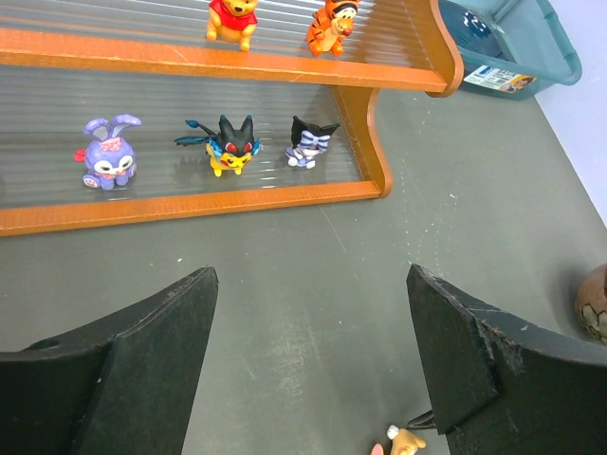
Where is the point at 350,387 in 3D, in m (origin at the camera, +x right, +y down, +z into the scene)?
(0.041, 0.154, 0.357)

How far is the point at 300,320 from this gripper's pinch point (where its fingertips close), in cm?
22.5

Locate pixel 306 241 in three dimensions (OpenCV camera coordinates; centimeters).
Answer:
(-0.2, 1.4, 39.9)

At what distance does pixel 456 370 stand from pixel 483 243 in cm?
45.1

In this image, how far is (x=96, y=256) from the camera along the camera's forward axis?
0.314m

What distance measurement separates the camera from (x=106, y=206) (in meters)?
0.312

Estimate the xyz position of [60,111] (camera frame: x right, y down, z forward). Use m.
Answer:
(-0.234, -0.110, 0.345)

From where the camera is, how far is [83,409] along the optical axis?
0.065 m

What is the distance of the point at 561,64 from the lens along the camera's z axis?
0.657 meters

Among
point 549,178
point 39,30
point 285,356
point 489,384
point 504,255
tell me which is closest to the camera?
point 489,384

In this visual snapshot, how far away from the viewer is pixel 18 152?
31.6 cm

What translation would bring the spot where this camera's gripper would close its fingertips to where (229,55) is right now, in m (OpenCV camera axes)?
(-0.054, -0.135, 0.098)

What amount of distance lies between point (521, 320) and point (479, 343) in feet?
0.050

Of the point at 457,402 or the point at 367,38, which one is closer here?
the point at 457,402

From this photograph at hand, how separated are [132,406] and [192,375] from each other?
39 mm

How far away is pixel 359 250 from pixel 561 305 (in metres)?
0.325

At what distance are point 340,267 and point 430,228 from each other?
14.8cm

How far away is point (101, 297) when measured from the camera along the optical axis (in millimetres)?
304

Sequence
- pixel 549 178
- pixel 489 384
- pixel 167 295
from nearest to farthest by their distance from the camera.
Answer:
pixel 489 384, pixel 167 295, pixel 549 178

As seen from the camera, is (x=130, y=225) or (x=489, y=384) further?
(x=130, y=225)

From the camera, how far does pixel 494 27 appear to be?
74.0 cm

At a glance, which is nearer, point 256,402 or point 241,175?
point 256,402

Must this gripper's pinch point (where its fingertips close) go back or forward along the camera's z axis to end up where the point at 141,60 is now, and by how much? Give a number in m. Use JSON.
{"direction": "forward", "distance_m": 0.067}

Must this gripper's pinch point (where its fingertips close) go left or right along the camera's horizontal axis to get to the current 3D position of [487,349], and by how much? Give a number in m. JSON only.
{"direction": "right", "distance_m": 0.038}

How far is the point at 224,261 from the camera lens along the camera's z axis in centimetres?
35.6

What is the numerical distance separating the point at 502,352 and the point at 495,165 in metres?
0.578

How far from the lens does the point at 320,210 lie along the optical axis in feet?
1.378
